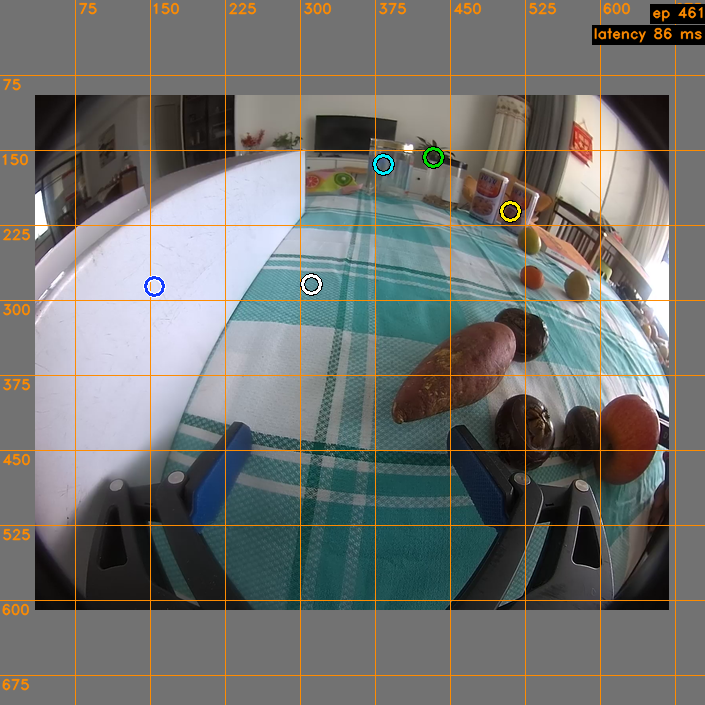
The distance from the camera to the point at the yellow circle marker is 387 mm.
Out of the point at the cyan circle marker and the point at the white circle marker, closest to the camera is the point at the white circle marker.
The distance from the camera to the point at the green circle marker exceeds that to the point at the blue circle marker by 277 mm.
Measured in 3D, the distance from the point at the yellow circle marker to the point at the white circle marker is 512 mm.
